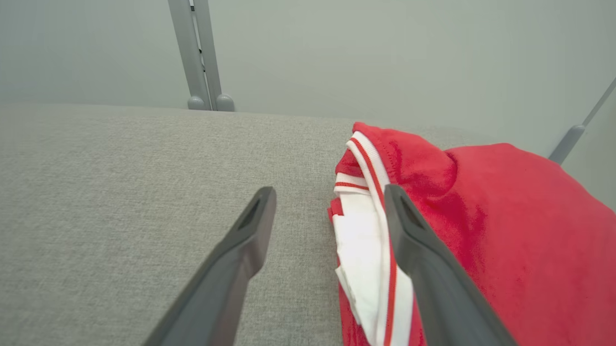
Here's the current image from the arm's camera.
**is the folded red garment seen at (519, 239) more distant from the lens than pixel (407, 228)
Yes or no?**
yes

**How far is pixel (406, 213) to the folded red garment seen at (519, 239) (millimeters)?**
96 millimeters

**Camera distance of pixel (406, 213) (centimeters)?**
9.0 centimeters

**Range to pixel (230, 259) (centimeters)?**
7.4 centimeters

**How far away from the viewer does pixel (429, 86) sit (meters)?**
0.638 meters

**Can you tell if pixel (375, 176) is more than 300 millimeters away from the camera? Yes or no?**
no

